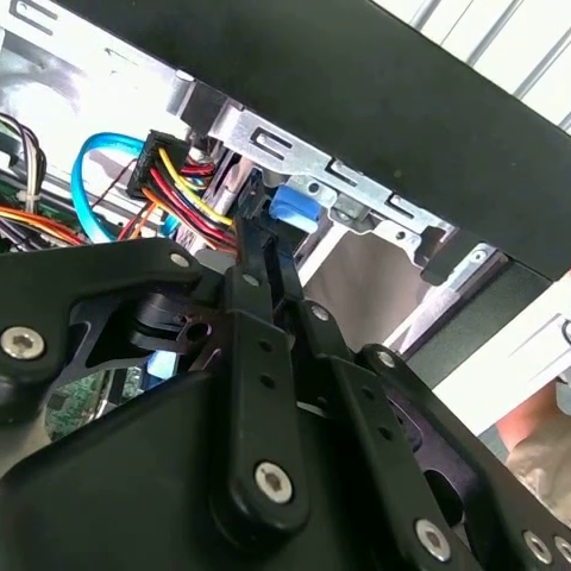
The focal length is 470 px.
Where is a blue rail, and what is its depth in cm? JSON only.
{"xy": [294, 208], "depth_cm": 15.2}
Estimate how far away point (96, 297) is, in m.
0.090
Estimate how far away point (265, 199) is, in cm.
16.0
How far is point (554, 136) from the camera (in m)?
0.126
